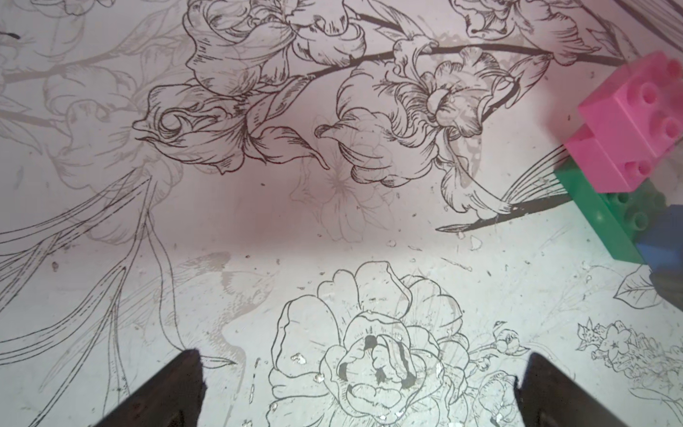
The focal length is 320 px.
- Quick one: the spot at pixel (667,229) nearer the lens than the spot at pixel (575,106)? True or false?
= True.
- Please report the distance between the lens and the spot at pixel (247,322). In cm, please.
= 16.6
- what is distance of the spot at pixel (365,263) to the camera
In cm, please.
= 17.0
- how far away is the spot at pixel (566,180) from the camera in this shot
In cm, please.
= 17.4
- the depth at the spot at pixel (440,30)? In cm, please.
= 17.1
